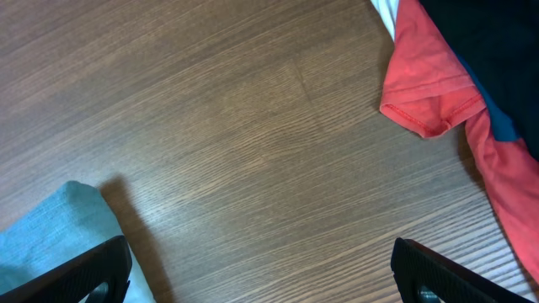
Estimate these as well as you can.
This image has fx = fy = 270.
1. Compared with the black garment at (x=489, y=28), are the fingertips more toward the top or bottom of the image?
The fingertips are nearer the bottom of the image than the black garment at (x=489, y=28).
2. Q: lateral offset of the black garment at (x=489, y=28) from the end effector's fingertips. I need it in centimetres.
Maybe 22.5 cm to the right.
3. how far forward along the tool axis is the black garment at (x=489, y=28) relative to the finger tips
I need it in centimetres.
Looks like 23.2 cm.
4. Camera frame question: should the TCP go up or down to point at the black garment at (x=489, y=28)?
Up, in the camera frame.
